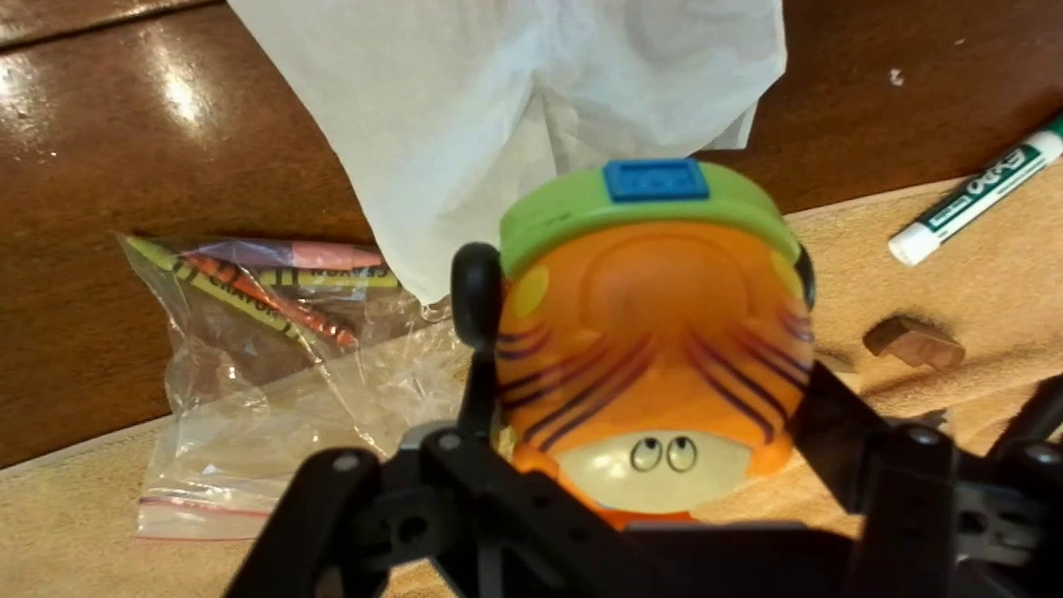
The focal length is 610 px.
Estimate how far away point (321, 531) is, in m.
0.09
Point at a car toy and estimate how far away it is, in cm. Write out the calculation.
Pixel: (655, 333)
Edges: (496, 349), (812, 336)
Apparent size = √((812 - 496)² + (349 - 336)²) = 316 px
Physical size ≈ 7.0 cm
Depth = focal length · physical size / apparent size = 610 · 7.0 / 316 = 13.5 cm
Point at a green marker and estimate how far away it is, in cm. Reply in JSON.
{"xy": [972, 199], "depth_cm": 32.2}
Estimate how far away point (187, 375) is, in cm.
24.4
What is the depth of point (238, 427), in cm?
26.7
